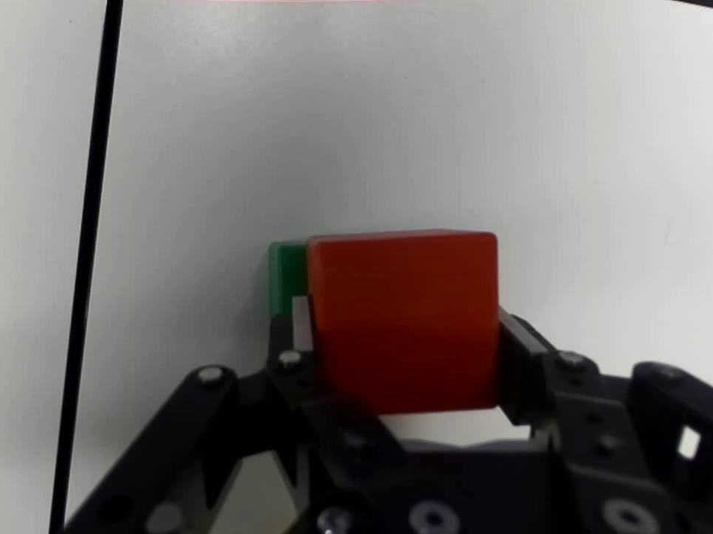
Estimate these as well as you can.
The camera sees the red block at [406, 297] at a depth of 14.3 centimeters.
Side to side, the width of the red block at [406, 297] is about 5.3 centimeters.
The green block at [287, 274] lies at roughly 19.6 centimeters from the camera.
